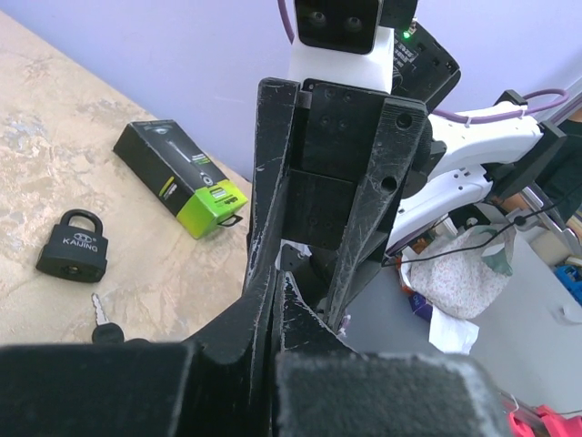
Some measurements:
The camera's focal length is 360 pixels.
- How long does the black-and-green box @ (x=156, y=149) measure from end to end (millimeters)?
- Somewhere around 189 mm.
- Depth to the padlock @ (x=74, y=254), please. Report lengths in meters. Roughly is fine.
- I'd estimate 0.34 m.
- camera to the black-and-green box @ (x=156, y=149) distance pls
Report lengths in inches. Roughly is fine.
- 19 in.
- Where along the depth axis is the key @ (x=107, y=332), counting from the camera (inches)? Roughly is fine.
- Estimated at 13 in.
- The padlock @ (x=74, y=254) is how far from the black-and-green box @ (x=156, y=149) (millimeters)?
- roughly 204 mm
